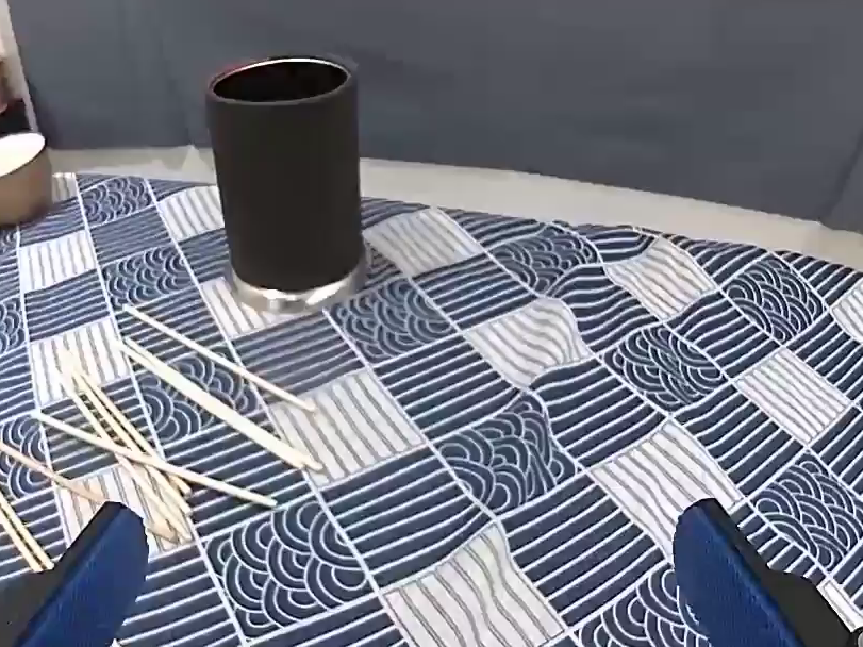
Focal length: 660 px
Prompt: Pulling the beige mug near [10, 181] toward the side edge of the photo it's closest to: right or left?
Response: left

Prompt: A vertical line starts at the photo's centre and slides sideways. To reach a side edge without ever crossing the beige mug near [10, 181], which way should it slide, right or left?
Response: right

